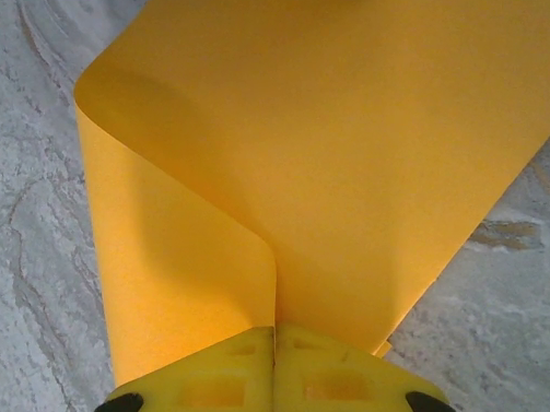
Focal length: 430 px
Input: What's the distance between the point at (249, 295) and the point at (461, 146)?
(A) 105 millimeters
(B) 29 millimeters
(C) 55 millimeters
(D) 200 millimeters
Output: (C) 55 millimeters
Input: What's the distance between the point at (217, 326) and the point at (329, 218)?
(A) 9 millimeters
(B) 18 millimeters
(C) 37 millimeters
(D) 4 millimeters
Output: (C) 37 millimeters
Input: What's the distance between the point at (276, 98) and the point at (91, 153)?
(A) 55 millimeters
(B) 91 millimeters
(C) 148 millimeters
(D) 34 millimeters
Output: (A) 55 millimeters
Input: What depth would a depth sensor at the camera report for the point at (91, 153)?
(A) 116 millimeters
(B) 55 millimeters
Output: (A) 116 millimeters
